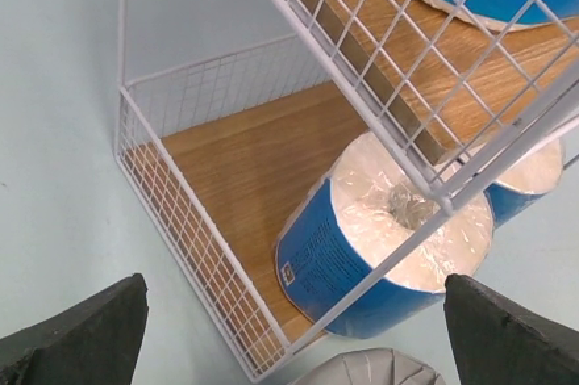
**Am I, at my fingertips, closer than 23 centimetres to the blue roll at [363, 209]? Reply YES or NO.**
YES

